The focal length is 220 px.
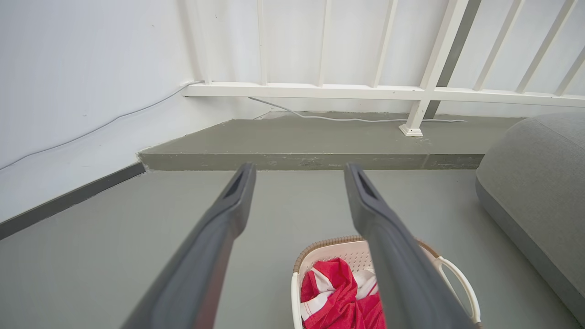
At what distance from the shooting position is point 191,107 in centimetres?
79.6

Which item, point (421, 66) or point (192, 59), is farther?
point (421, 66)

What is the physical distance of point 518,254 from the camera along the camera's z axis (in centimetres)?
54.5

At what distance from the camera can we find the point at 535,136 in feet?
1.573

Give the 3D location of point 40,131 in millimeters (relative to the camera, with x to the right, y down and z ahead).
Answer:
(-625, -66, 533)

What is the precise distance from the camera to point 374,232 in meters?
0.082

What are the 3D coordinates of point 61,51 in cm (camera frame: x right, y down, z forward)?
(-53.5, -24.8, 49.6)

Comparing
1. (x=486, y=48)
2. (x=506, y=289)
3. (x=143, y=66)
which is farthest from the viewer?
(x=486, y=48)

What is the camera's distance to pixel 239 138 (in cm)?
82.5

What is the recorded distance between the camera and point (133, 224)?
1.979 ft

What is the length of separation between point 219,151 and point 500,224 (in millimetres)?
842

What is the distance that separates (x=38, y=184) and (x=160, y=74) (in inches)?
17.54

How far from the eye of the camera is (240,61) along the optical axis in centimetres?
85.1

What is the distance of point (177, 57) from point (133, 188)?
436 mm

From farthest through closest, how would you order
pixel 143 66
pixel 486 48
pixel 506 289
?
1. pixel 486 48
2. pixel 143 66
3. pixel 506 289

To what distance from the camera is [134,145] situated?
716 millimetres

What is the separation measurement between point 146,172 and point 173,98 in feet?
0.907

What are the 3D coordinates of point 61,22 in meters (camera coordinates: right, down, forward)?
(-0.515, -0.306, 0.475)

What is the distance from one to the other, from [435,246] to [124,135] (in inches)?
36.68

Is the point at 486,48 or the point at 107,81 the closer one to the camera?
the point at 107,81

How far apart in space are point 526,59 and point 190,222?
50.51 inches

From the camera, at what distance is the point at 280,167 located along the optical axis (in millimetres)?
786

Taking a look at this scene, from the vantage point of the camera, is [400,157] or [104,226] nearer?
[104,226]
